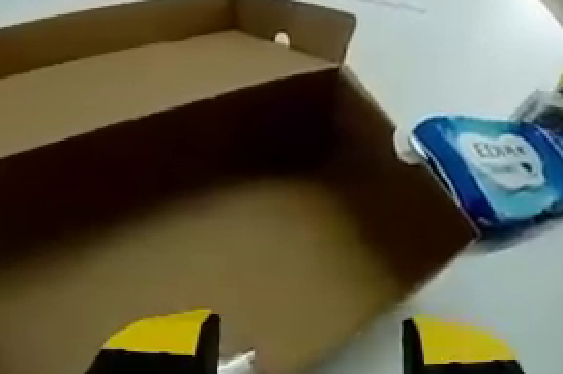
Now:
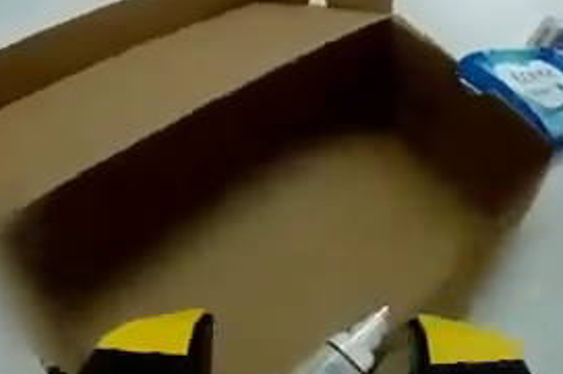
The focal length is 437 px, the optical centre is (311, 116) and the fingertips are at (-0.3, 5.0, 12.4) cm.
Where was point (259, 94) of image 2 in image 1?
[189, 118]
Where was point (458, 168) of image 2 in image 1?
[379, 232]
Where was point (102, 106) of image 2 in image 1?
[51, 103]
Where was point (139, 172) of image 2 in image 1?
[63, 170]
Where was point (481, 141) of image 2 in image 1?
[404, 211]
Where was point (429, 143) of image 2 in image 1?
[358, 201]
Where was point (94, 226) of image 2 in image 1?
[12, 210]
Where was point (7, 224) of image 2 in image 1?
out of view
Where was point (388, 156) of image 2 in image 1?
[315, 205]
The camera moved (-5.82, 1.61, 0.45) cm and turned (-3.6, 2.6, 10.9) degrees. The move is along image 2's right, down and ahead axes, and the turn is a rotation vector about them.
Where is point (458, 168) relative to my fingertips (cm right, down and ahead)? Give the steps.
Match in image 1: (379, 232)
Lens distortion: small
Corrected for the turn = (379, 232) rotated by (3.6, -2.6, -10.9) degrees = (376, 190)
Parallax in x = 376 − 458 = -82 px
Pixels from centre = 376 − 311 = 65 px
Depth = (focal length × move right − pixels from centre × move ahead) ÷ parallax = (437 × (-5.82) − 65 × 0.45) ÷ (-82) = (-2543.34 − 29.25) ÷ (-82) = -2572.59 ÷ (-82) = 31.4 cm
Right of the camera ≈ 11.0 cm
Down from the camera ≈ 3.9 cm
Offset = (right, down, depth) − fingertips = (11.0, 3.9, 31.4) − (-0.3, 5.0, 12.4) = (11.3, -1.1, 19.0) cm
Between the fingers? no
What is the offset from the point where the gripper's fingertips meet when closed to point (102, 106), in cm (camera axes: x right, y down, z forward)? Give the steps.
Match in image 1: (51, 103)
Lens distortion: too large to triangulate
Depth by eye ≈ 22.6 cm
Right of the camera ≈ -11.8 cm
Down from the camera ≈ -0.6 cm
Offset = (right, down, depth) − fingertips = (-11.8, -0.6, 22.6) − (-0.3, 5.0, 12.4) = (-11.5, -5.6, 10.2) cm
Between the fingers? no
